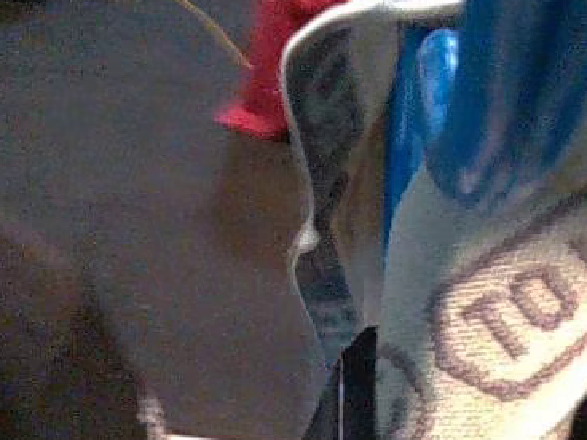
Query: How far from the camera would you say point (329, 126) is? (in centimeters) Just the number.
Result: 10.2
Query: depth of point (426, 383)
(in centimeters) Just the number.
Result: 6.1
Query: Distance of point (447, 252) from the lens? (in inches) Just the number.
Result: 2.3
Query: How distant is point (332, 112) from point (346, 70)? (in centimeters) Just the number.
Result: 0.7
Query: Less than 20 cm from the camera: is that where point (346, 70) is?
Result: yes
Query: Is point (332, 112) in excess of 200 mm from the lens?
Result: no
